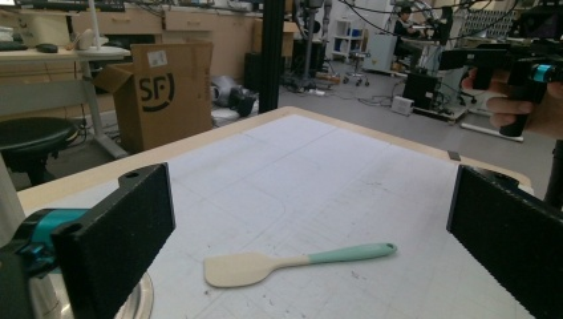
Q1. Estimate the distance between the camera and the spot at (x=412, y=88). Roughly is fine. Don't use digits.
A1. three thousand two hundred sixty-one millimetres

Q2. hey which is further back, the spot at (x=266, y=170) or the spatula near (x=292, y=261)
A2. the spot at (x=266, y=170)

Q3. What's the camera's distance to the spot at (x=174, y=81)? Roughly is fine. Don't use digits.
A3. one thousand seven hundred twenty-seven millimetres

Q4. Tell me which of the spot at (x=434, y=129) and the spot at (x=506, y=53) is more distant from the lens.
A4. the spot at (x=434, y=129)

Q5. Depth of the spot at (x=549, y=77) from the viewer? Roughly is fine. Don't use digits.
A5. two hundred seventy-nine millimetres

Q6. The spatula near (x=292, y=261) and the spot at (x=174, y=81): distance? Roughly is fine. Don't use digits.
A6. one thousand six hundred sixty-nine millimetres

